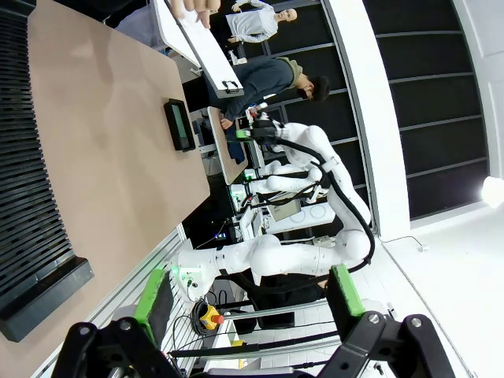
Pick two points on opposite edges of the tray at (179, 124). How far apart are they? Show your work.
Actual size ≈ 19.1 cm
Edges: (172, 98), (186, 151)
Apparent size = √((186 - 172)² + (151 - 98)²) = 55 px
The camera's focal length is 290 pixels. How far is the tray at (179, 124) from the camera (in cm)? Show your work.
Depth = focal length × actual size / apparent size = 290 × 19.1 / 55 = 100.7 cm
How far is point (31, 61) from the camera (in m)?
0.338
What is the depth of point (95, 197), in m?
0.488
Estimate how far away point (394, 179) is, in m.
4.452
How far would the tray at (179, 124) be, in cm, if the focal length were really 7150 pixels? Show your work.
Depth = focal length × actual size / apparent size = 7150 × 19.1 / 55 = 2483.0 cm
